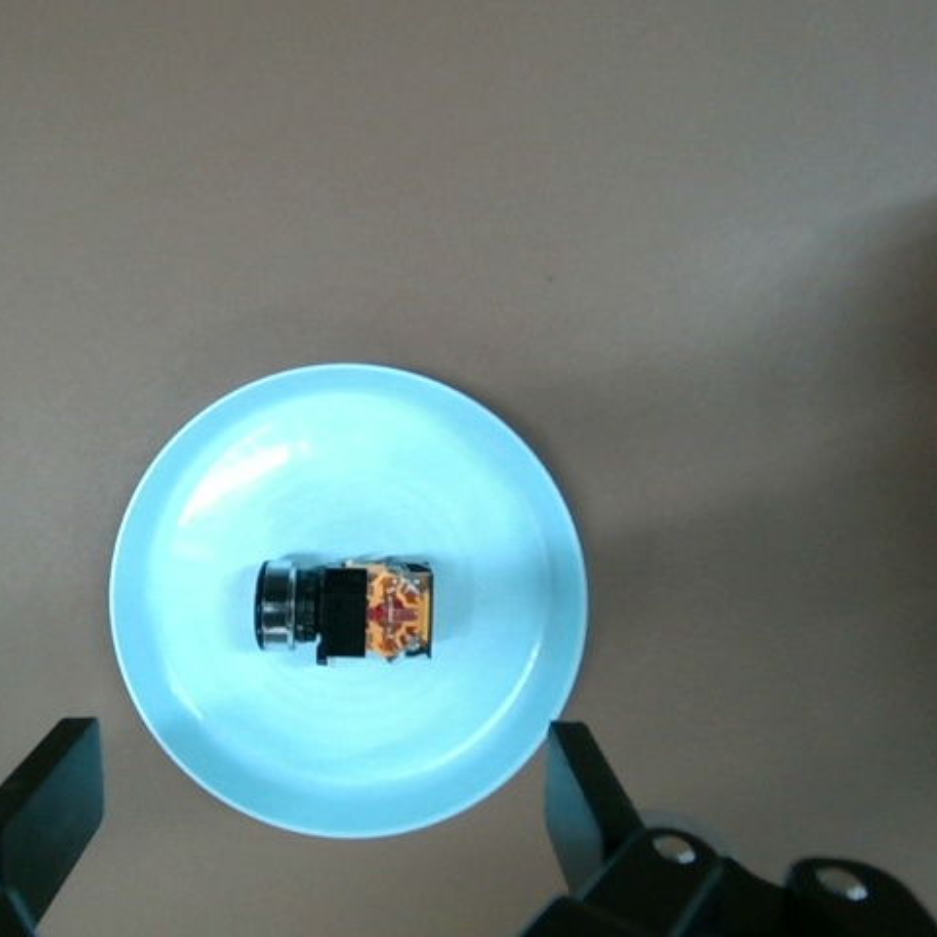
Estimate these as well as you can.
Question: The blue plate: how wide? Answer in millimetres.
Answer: 186 millimetres

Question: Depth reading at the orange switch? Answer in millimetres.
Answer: 279 millimetres

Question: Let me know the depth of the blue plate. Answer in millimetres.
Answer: 306 millimetres

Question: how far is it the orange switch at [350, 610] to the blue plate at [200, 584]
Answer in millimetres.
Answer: 67 millimetres

